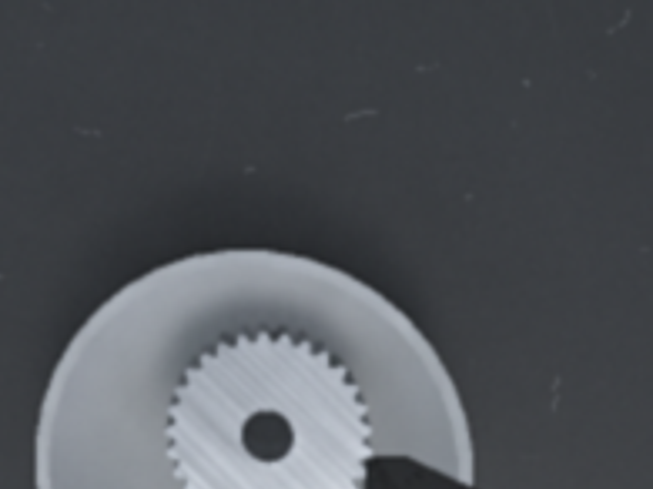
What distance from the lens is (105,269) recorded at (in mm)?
243

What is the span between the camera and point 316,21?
0.241m

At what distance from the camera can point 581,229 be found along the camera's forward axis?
250 millimetres

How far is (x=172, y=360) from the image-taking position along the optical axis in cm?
24.2
